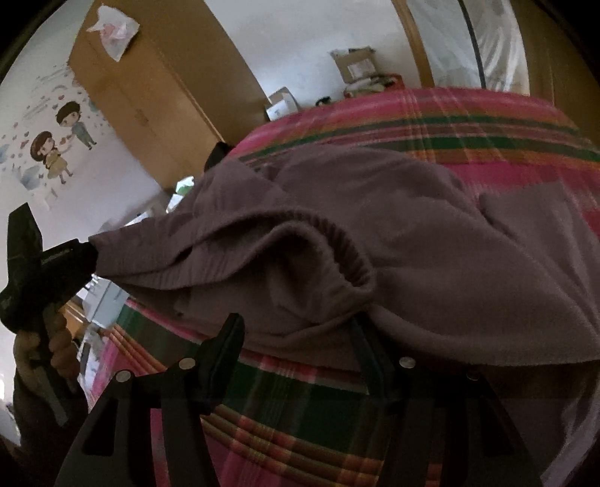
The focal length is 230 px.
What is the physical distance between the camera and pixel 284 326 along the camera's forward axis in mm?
136

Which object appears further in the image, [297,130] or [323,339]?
[297,130]

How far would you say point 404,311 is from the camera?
4.03 inches

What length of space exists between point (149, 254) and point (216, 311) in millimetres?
96

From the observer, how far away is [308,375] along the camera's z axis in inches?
5.20

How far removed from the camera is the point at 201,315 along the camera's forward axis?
0.574 feet

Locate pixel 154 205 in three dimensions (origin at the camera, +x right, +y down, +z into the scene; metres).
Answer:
(-0.915, -0.328, 1.234)

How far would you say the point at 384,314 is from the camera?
100mm

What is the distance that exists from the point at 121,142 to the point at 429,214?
1851mm

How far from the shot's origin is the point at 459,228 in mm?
98

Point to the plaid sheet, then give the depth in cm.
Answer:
(450, 124), 22.2 cm

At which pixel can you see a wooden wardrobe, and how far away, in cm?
(150, 97), 79.9 cm

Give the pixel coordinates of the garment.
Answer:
[338, 247]

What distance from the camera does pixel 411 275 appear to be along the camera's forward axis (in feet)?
0.353

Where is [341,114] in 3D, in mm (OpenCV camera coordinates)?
(78, -263, 365)

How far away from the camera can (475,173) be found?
0.161 meters

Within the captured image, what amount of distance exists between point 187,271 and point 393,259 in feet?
0.495

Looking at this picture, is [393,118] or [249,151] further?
[249,151]

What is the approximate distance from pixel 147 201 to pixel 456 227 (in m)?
1.807

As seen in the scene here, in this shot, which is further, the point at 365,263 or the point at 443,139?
the point at 443,139
